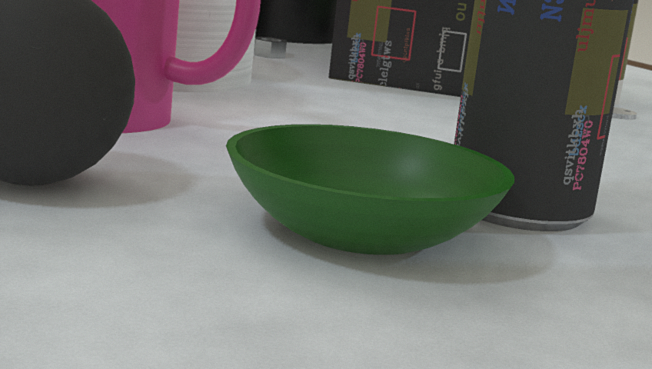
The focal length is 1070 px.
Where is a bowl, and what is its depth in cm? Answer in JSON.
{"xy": [368, 174], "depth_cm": 37.4}
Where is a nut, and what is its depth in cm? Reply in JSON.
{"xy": [270, 48], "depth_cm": 66.5}
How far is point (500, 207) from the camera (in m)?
0.364
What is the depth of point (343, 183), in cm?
37.1
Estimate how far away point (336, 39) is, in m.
0.612
